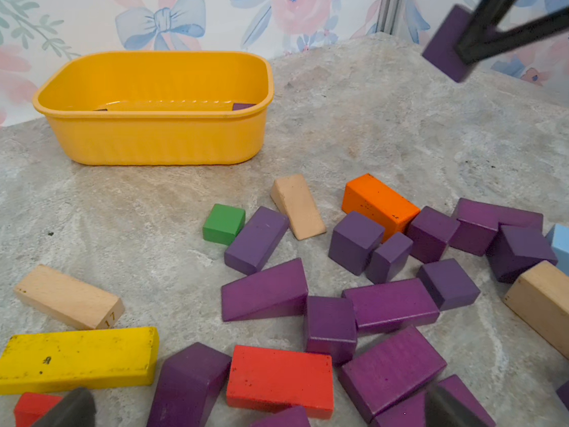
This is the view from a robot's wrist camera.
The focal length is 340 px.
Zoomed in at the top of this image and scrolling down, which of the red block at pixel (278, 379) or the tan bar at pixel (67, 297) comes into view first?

the tan bar

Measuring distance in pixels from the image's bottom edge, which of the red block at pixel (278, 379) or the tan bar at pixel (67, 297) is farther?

the tan bar

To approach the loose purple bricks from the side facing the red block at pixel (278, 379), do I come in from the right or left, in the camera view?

right

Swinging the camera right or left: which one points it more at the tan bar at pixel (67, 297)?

left

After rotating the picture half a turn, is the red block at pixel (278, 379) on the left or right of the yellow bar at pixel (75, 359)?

left

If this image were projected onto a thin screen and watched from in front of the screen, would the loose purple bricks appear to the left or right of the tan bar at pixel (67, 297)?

right

